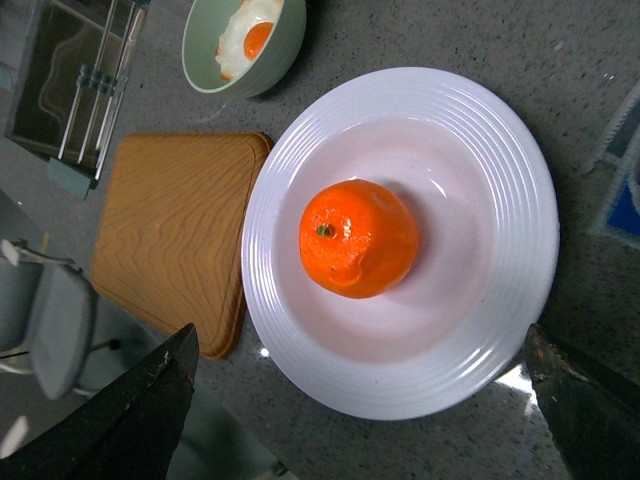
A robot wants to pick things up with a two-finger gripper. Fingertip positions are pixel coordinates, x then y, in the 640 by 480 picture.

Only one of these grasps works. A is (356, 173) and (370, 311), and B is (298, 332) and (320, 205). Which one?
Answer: A

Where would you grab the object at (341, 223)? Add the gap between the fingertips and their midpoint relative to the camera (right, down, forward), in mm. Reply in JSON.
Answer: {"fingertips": [[341, 307], [381, 170]], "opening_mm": 90, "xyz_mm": [26, -3, 250]}

